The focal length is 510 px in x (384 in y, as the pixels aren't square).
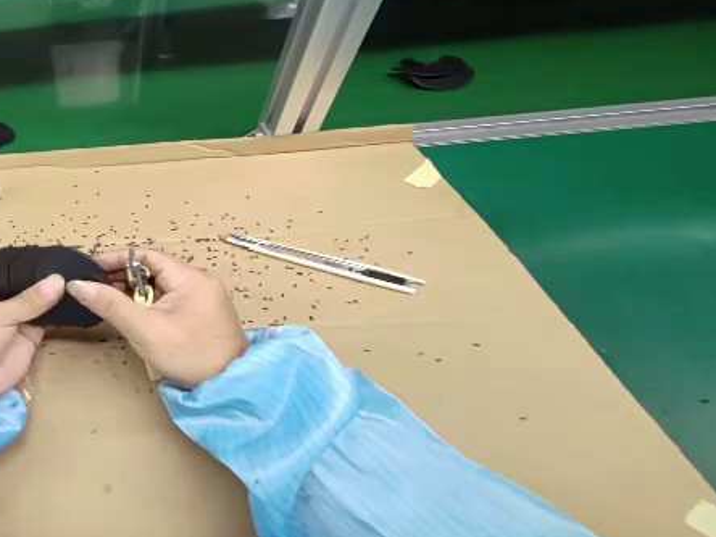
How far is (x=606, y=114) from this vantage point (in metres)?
0.642

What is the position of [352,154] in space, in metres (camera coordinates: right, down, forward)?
(0.004, -0.136, 0.536)

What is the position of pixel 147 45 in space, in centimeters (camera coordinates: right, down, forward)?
(-34.8, -59.5, 95.1)

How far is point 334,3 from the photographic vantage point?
0.377m

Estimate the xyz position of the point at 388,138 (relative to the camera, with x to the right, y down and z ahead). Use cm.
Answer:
(3.3, -15.7, 54.7)

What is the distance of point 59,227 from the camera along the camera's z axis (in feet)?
1.311

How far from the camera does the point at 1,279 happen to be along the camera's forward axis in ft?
0.925

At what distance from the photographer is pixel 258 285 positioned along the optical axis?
1.414 ft

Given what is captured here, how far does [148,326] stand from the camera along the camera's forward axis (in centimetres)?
27.9

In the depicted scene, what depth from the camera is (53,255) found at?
283 mm

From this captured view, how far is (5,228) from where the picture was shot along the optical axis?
1.242 ft

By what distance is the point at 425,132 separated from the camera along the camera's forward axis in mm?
554
